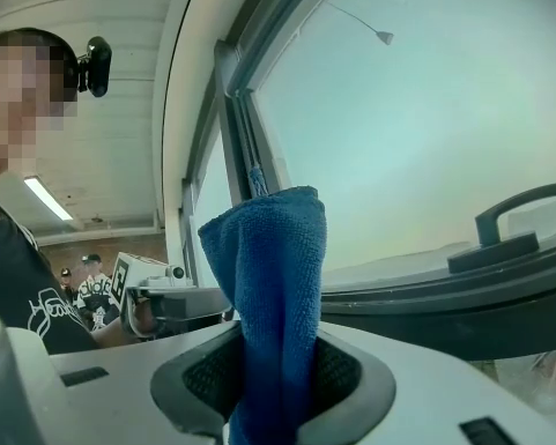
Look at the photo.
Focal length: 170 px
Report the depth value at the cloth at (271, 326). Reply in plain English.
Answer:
Looking through the camera, the cloth at (271, 326) is about 6.8 centimetres away.
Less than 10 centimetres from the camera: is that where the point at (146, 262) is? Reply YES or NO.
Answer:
NO
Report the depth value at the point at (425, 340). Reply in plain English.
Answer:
In this image, the depth of the point at (425, 340) is roughly 16.2 centimetres.
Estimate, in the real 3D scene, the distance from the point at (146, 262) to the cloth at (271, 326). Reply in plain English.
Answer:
The actual distance between the point at (146, 262) and the cloth at (271, 326) is close to 20.4 centimetres.
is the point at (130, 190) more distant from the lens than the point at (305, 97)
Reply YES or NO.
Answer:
YES
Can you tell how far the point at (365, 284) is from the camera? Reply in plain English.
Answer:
Seen from the camera, the point at (365, 284) lies at a depth of 28.6 centimetres.
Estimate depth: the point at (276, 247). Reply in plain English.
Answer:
The distance from the camera to the point at (276, 247) is 7.5 centimetres.
